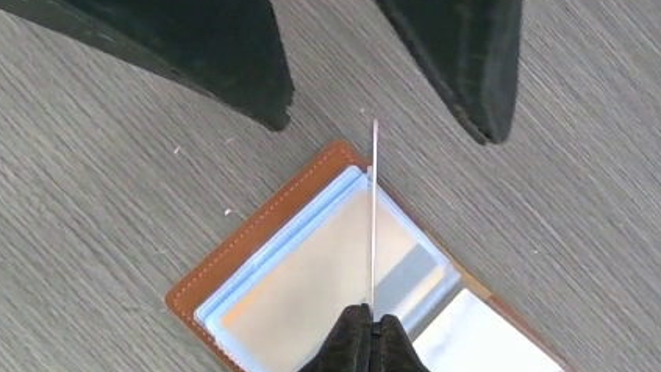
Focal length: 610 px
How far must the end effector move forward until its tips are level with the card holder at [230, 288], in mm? 68 mm
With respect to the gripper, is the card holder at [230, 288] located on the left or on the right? left
